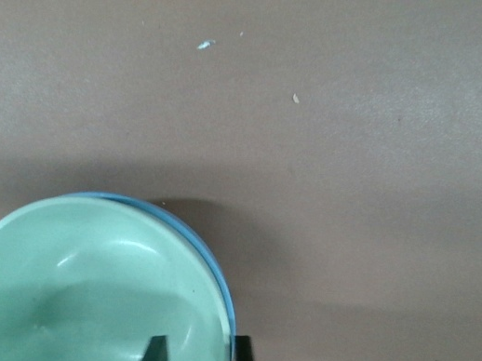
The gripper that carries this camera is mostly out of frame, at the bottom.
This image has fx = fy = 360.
> How far forward must the end effector still travel before its fingertips draw level with the green bowl at [69, 286]? [inches]
~1.9 inches
> Could you tell me the side and height adjustment to line the gripper up with the green bowl at [69, 286]? [inches]
left 3.1 inches / up 0.7 inches
